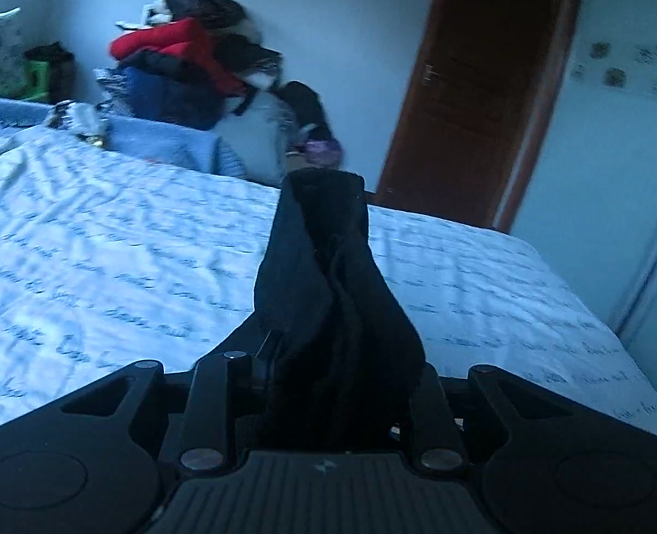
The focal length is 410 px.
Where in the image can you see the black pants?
[334, 294]

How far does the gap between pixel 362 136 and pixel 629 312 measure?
6.669 ft

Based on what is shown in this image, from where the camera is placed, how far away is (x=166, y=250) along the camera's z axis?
0.519 m

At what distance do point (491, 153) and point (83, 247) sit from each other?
2629 mm

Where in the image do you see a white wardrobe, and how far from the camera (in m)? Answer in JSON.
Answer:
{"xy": [656, 152], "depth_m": 0.829}

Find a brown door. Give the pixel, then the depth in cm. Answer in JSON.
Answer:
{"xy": [476, 81], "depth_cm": 231.7}

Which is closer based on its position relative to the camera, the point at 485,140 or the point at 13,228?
the point at 13,228

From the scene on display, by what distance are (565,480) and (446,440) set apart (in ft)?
0.078

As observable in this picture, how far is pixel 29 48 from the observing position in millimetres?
1943

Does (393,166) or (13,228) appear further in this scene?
(393,166)

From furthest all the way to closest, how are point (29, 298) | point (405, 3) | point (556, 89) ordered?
point (405, 3), point (556, 89), point (29, 298)

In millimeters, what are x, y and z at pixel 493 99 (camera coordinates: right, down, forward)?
(1091, -1092, 2369)

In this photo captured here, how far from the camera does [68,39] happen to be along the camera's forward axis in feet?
6.966

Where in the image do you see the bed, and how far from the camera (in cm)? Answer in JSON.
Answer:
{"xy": [71, 256], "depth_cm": 44.0}

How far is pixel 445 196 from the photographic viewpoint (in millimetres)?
2684

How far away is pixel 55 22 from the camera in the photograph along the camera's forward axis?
2041 mm

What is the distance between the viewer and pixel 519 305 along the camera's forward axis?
627 mm

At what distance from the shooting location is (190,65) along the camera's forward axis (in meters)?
1.765

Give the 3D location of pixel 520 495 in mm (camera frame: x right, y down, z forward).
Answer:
(29, 35, 50)

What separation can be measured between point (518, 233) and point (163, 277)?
57.98 inches

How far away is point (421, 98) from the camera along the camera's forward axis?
2378 mm

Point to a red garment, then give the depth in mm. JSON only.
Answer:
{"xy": [186, 53], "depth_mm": 1735}
